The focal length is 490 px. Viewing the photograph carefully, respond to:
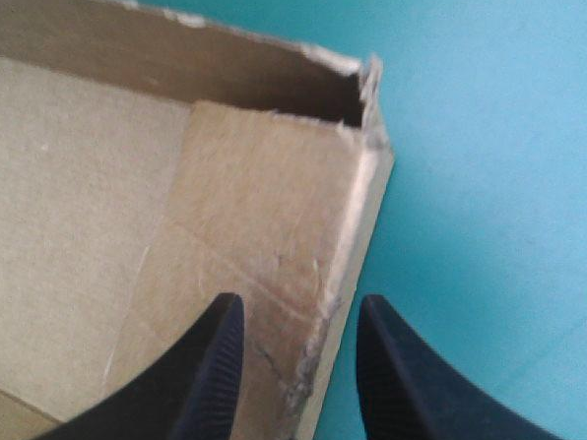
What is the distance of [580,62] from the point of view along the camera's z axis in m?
0.179

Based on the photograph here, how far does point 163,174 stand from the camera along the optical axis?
0.712 feet

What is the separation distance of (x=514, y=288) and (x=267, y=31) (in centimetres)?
15.1

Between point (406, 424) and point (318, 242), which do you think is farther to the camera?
point (318, 242)

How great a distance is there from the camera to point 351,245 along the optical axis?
0.120 m

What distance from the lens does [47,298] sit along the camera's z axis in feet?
0.788

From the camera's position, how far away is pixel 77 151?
9.06 inches

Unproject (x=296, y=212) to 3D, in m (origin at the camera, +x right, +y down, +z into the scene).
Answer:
(0.001, -0.002, 0.128)

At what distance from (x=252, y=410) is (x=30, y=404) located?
6.66 inches

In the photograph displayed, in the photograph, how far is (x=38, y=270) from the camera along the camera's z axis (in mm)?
241

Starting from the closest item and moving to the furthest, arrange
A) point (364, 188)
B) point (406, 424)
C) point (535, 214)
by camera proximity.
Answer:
point (406, 424)
point (364, 188)
point (535, 214)

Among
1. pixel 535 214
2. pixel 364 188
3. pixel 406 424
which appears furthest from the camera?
pixel 535 214

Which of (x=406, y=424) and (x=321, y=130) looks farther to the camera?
(x=321, y=130)

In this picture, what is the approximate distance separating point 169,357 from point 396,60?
0.158 m

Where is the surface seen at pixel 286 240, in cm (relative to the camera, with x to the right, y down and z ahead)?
(-0.2, 0.6, 13.0)

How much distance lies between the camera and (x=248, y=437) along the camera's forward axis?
13.2 centimetres

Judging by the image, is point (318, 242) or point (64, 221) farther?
point (64, 221)

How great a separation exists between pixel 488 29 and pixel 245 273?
135 millimetres

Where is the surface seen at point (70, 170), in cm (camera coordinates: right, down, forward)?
(-10.6, -2.3, 23.2)

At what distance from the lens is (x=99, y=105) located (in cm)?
22.5

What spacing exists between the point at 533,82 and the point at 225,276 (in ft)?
0.449

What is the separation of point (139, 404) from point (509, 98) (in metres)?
0.173

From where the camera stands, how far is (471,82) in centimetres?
19.1
